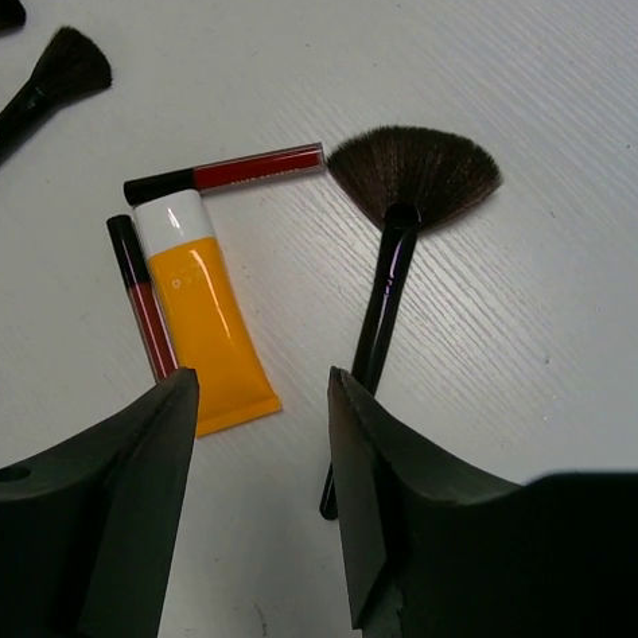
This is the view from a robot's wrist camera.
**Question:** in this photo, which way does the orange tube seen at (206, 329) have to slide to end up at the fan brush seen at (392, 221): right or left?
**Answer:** Right

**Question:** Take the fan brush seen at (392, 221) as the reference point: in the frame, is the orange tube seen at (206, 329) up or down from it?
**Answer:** Down

